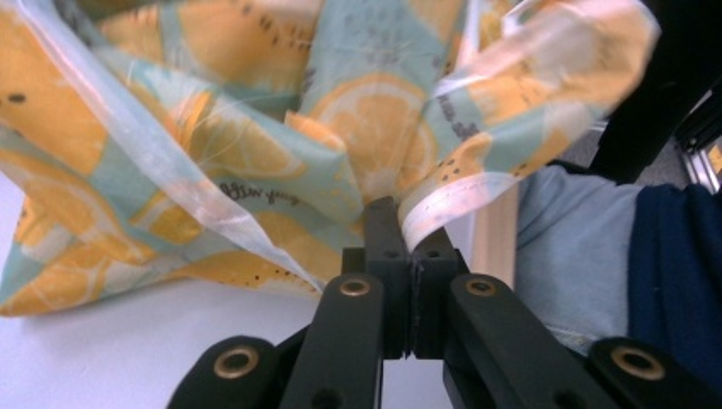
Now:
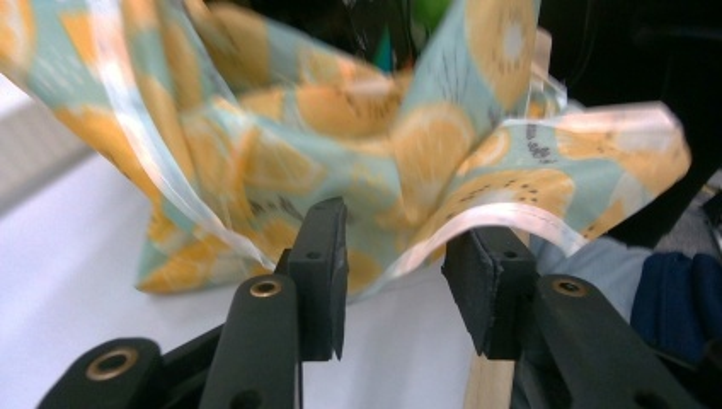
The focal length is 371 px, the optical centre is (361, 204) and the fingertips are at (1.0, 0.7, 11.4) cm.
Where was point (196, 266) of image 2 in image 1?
[84, 274]
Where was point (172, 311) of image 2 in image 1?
[61, 338]
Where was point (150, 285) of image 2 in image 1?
[14, 307]
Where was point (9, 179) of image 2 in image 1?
out of view
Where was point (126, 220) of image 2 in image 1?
out of view
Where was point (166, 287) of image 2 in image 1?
[41, 306]
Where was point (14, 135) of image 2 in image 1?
out of view
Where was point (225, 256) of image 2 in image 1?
[123, 256]
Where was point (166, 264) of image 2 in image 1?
[38, 276]
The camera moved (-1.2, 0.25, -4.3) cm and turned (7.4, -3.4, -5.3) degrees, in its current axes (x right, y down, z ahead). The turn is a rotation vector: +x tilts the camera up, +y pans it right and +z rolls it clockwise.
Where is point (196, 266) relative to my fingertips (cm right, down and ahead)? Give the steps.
Match in image 1: (84, 274)
Lens distortion: small
Corrected for the turn = (84, 274) rotated by (-7.4, 3.4, 5.3) degrees = (102, 296)
Parallax in x = 102 − 196 = -94 px
Pixels from centre = 102 − 361 = -259 px
Depth = (focal length × move right − pixels from centre × move ahead) ÷ parallax = (371 × (-1.2) − (-259) × (-4.3)) ÷ (-94) = (-445.2 − 1113.7) ÷ (-94) = -1558.9 ÷ (-94) = 16.6 cm
Right of the camera = (x − centre x) × depth ÷ focal length = (196 − 361) × 16.6 ÷ 371 = -7.4 cm
Down from the camera = (y − centre y) × depth ÷ focal length = (266 − 204) × 16.6 ÷ 371 = 2.8 cm
Offset = (right, down, depth) − fingertips = (-7.4, 2.8, 16.6) − (1.0, 0.7, 11.4) = (-8.4, 2.1, 5.2) cm
Between the fingers? no
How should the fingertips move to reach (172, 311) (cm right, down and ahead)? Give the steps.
Match in image 1: (61, 338)
Lens distortion: small
Corrected for the turn = (61, 338) rotated by (-7.4, 3.4, 5.3) degrees = (69, 359)
Parallax in x = 69 − 172 = -103 px
Pixels from centre = 69 − 361 = -292 px
Depth = (focal length × move right − pixels from centre × move ahead) ÷ parallax = (371 × (-1.2) − (-292) × (-4.3)) ÷ (-103) = (-445.2 − 1255.6) ÷ (-103) = -1700.8 ÷ (-103) = 16.5 cm
Right of the camera = (x − centre x) × depth ÷ focal length = (172 − 361) × 16.5 ÷ 371 = -8.4 cm
Down from the camera = (y − centre y) × depth ÷ focal length = (311 − 204) × 16.5 ÷ 371 = 4.8 cm
Offset = (right, down, depth) − fingertips = (-8.4, 4.8, 16.5) − (1.0, 0.7, 11.4) = (-9.4, 4.1, 5.1) cm
Between the fingers? no
